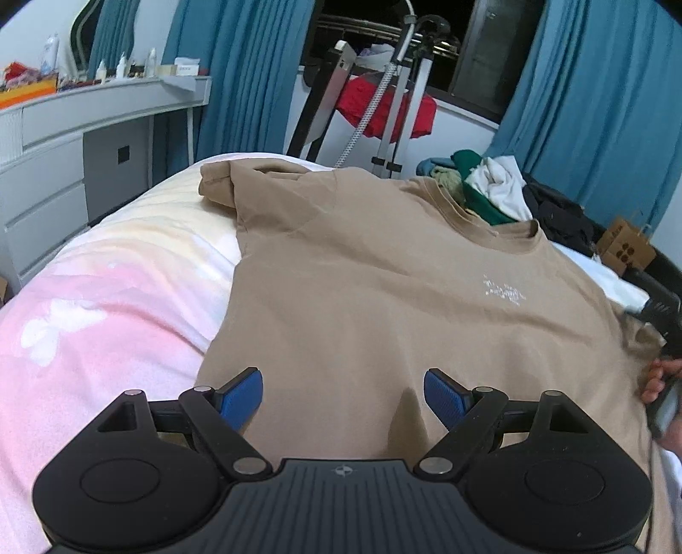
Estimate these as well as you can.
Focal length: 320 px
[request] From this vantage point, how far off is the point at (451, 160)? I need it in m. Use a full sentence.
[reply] In this image, the depth of the point at (451, 160) is roughly 1.295m.
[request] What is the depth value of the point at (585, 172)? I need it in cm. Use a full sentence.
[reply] The point at (585, 172) appears at a camera distance of 118.7cm.
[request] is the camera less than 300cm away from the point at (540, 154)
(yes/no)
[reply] Yes
